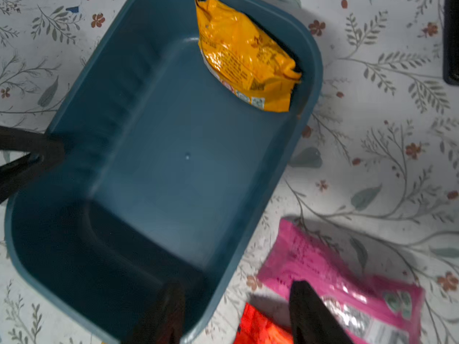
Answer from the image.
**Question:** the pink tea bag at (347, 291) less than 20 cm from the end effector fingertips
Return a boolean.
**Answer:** true

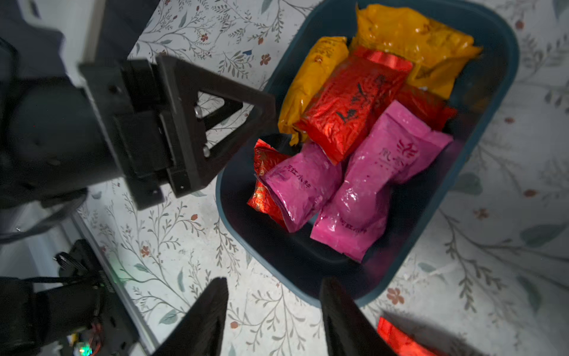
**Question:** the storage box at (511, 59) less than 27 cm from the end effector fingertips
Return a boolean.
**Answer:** true

